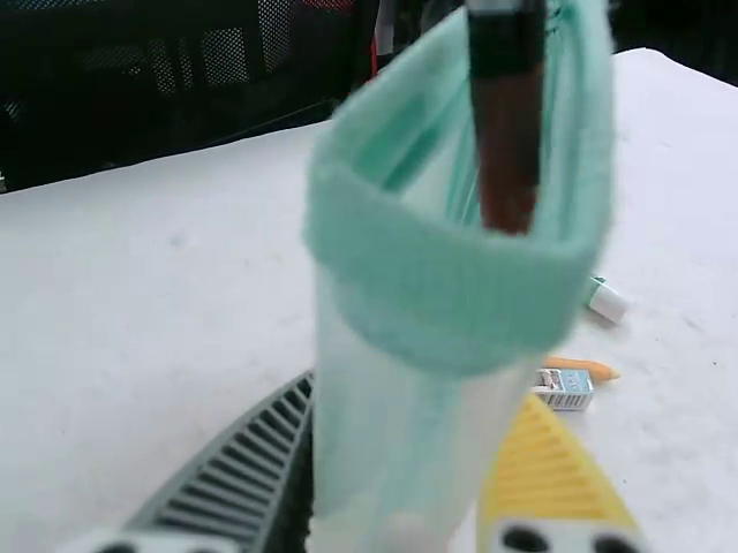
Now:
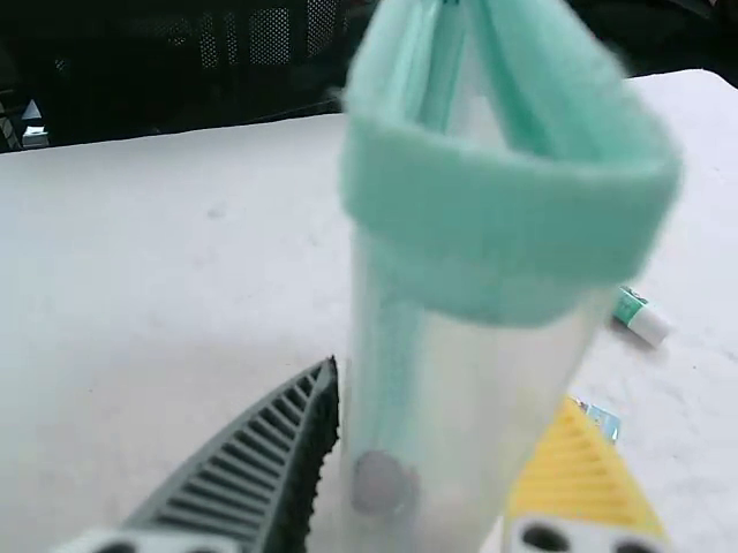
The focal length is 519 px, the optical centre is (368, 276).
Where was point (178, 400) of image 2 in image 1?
[153, 428]
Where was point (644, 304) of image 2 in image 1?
[601, 283]
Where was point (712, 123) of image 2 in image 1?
[658, 101]
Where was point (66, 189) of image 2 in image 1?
[26, 231]
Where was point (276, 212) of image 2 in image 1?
[238, 231]
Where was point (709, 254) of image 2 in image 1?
[664, 227]
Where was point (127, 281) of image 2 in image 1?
[94, 316]
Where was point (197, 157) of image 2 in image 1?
[156, 185]
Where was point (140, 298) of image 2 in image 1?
[107, 331]
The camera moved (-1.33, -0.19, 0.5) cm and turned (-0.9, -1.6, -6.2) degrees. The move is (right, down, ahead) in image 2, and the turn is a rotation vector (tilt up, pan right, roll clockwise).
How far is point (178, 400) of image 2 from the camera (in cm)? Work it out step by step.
Same point in image 1: (153, 428)
Lens distortion: small
Without the rotation = (153, 428) rotated by (0.9, 1.6, 6.2) degrees = (156, 395)
Parallax in x = 156 - 178 = -22 px
Pixels from centre = 156 - 368 = -212 px
Depth = (focal length × move right - pixels from centre × move ahead) / parallax = (519 × (-1.33) - (-212) × 0.5) / (-22) = (-690.27 - (-106)) / (-22) = -584.27 / (-22) = 26.6 cm
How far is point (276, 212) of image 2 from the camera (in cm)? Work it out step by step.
Same point in image 1: (238, 231)
Lens distortion: small
Without the rotation = (238, 231) rotated by (0.9, 1.6, 6.2) degrees = (259, 210)
Parallax in x = 259 - 276 = -17 px
Pixels from centre = 259 - 368 = -109 px
Depth = (focal length × move right - pixels from centre × move ahead) / parallax = (519 × (-1.33) - (-109) × 0.5) / (-17) = (-690.27 - (-54.5)) / (-17) = -635.77 / (-17) = 37.4 cm
